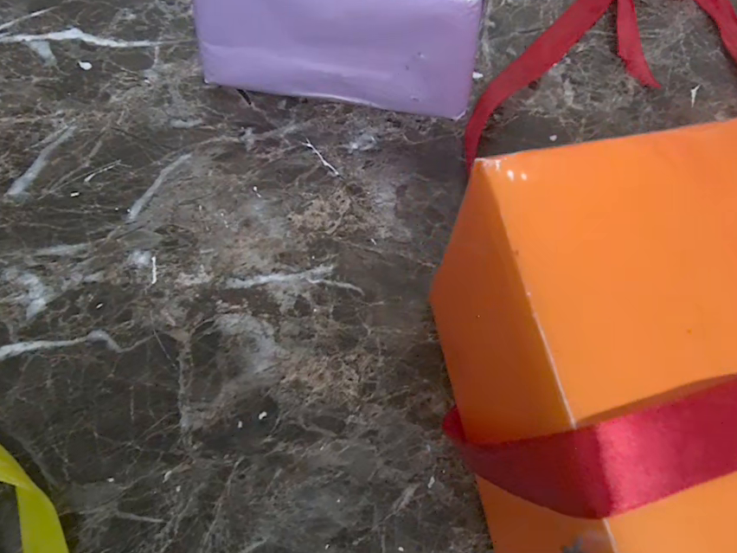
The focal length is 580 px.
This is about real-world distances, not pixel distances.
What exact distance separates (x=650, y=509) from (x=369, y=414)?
0.442 feet

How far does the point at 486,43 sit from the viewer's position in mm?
338

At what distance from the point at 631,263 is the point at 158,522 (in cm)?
19.1

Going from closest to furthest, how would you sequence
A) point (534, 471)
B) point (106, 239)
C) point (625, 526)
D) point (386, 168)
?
point (625, 526) < point (534, 471) < point (106, 239) < point (386, 168)

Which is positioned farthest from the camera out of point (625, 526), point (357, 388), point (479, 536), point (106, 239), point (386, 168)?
point (386, 168)

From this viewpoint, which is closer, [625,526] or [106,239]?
[625,526]

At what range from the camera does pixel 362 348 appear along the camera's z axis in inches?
10.27

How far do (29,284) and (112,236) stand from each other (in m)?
0.037

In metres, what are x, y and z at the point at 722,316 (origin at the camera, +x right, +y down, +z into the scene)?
(0.099, 0.010, 0.151)

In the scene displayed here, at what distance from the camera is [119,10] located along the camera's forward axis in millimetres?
332

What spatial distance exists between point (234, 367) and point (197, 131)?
118 millimetres

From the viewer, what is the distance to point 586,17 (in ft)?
1.139

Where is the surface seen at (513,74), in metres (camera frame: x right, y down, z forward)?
(0.085, -0.109, 0.325)

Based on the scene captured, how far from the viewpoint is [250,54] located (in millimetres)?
290

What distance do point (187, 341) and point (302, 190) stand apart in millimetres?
85

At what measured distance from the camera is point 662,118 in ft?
1.057

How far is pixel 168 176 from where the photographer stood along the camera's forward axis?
0.292 meters

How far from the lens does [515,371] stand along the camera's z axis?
0.558 ft

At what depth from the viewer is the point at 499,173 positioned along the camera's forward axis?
0.167 meters

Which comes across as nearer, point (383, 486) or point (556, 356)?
point (556, 356)

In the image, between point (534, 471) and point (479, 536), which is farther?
point (479, 536)

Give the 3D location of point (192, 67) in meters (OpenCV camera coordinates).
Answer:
(-0.091, -0.104, 0.319)

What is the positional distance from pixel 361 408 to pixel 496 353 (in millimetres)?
85
